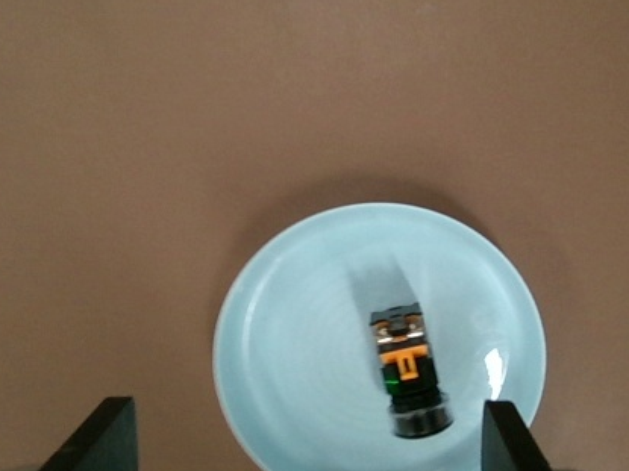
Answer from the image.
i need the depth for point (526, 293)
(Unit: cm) 31.5 centimetres
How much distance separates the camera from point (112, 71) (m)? 0.329 metres
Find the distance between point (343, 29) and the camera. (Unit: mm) 314 millimetres
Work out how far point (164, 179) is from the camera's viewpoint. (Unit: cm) 33.8 centimetres
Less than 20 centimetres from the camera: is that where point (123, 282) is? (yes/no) No
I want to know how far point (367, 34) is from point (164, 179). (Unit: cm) 14.0 centimetres
